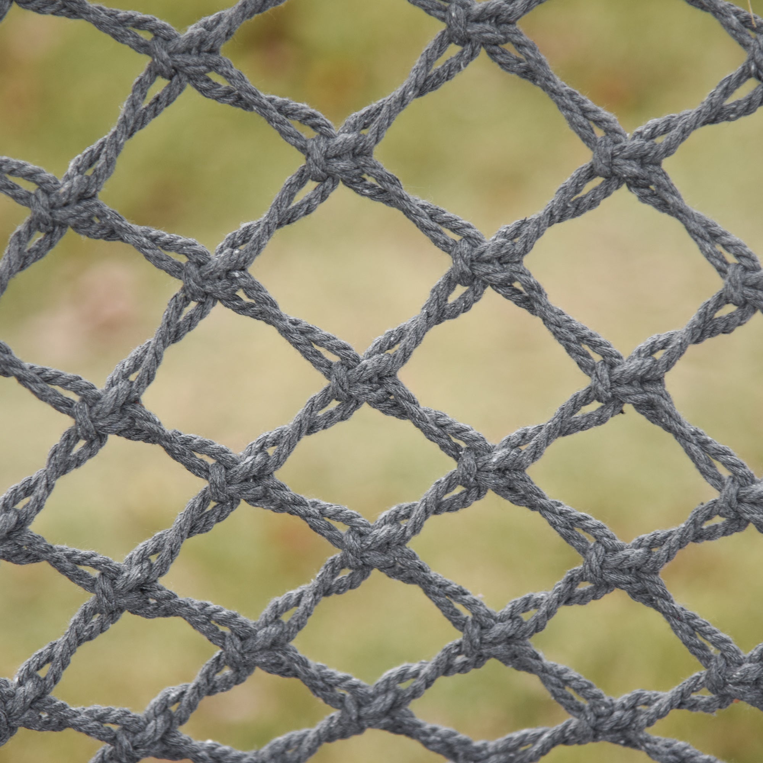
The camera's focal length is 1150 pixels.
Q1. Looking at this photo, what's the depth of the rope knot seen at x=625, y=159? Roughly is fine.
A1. 28 centimeters.

